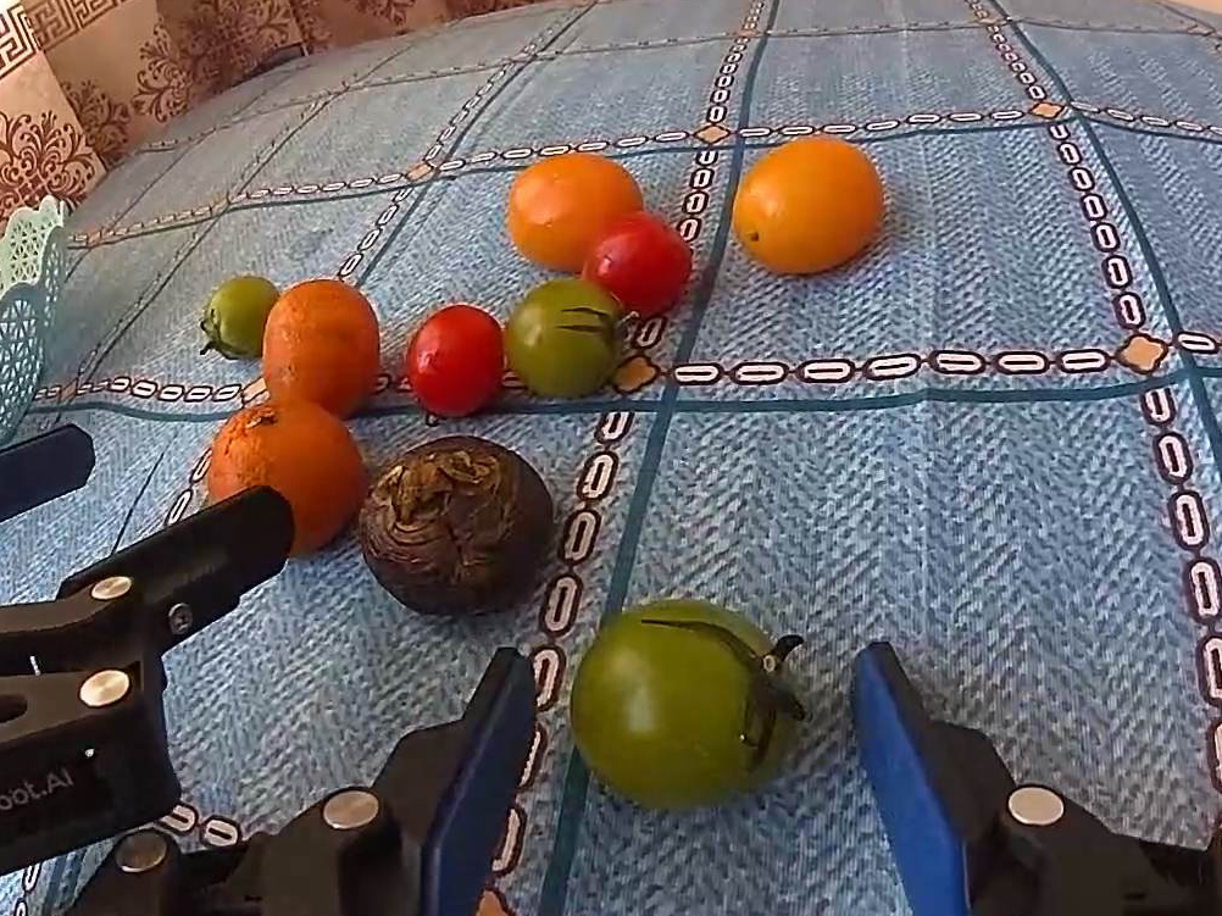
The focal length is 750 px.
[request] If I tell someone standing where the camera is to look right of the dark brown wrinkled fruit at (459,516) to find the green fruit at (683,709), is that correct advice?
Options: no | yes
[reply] yes
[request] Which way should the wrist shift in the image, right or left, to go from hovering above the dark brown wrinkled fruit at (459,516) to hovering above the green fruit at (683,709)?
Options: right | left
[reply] right
